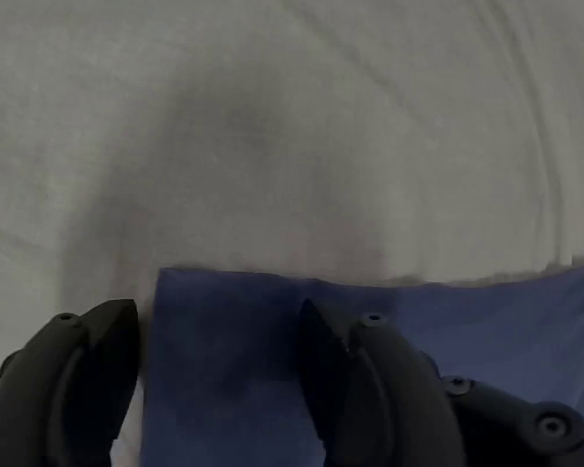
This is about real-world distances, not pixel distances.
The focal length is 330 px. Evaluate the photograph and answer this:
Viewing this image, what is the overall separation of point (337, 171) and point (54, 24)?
15.5 cm

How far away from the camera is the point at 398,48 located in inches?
6.04

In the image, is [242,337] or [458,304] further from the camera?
[458,304]

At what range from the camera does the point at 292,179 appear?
0.125 m

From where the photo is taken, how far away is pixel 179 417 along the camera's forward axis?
104 millimetres

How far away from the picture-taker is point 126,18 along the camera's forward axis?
121mm

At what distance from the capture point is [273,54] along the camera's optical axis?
0.134m

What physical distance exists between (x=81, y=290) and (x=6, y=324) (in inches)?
1.36

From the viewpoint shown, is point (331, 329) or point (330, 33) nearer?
point (331, 329)

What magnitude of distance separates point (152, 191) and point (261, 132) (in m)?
0.048

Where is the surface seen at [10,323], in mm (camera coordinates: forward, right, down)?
(89, -97, 40)

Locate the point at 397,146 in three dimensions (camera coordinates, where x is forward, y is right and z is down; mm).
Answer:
(139, 47, -36)

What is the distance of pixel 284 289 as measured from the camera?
11.7 centimetres

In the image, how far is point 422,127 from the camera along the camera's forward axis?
145 millimetres

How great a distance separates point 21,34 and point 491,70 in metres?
0.273

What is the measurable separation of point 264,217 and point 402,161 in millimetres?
65

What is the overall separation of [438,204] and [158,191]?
115 mm

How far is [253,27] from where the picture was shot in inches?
5.32

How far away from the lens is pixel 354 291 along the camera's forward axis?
12.3 centimetres

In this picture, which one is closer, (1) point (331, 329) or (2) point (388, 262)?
(1) point (331, 329)

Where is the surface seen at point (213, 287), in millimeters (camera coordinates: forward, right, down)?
(111, -26, 19)
